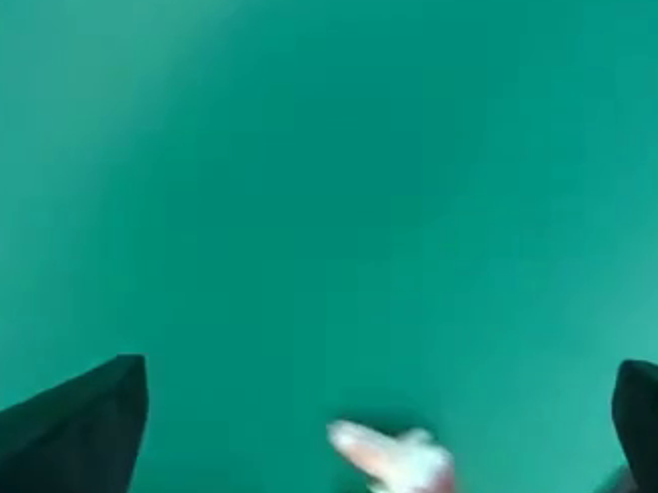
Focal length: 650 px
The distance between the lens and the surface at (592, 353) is 0.220 meters.
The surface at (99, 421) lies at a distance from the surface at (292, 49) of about 0.127 meters.
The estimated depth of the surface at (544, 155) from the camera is 0.199 meters.
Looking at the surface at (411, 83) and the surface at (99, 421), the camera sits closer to the surface at (99, 421).
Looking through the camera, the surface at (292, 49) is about 0.183 meters away.
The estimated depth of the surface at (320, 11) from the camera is 0.181 meters.
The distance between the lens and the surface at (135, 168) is 0.187 meters.
